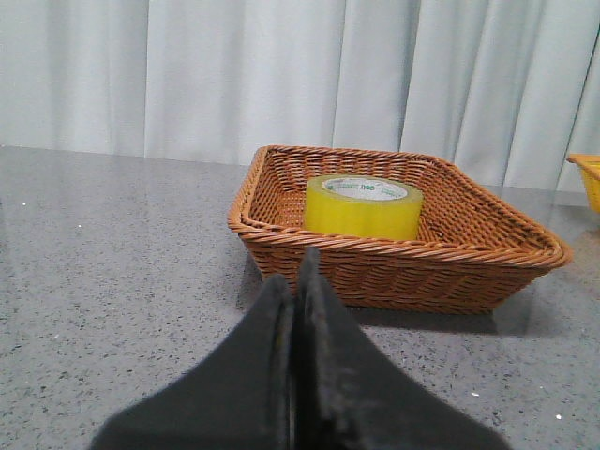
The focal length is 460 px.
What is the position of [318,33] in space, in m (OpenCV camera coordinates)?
(0.027, -0.267, 0.722)

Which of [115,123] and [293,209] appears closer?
[293,209]

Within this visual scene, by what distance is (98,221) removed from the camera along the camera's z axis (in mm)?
483

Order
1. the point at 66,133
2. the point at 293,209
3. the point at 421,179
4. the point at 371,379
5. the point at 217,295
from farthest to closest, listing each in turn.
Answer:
1. the point at 66,133
2. the point at 421,179
3. the point at 293,209
4. the point at 217,295
5. the point at 371,379

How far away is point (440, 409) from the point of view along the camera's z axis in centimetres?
6.2

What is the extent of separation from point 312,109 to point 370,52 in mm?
128

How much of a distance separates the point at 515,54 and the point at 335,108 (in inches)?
11.80

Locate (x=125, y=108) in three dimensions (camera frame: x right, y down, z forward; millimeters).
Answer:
(-288, -157, 758)

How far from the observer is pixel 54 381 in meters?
0.250

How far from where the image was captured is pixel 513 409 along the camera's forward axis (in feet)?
0.843

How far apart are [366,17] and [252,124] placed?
9.66 inches

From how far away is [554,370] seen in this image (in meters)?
0.294

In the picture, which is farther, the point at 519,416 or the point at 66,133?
the point at 66,133

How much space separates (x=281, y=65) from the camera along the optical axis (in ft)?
2.421

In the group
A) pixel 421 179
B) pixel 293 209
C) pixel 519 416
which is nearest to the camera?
pixel 519 416

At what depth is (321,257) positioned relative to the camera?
0.993 feet

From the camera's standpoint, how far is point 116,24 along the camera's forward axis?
2.340 feet

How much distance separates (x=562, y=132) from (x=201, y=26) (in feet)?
2.026

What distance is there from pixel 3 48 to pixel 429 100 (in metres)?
0.683

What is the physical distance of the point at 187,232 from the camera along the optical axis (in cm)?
47.3

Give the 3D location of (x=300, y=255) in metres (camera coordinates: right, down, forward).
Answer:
(0.000, 0.034, 0.303)

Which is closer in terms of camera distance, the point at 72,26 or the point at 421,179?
the point at 421,179

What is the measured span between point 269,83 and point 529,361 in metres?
0.572
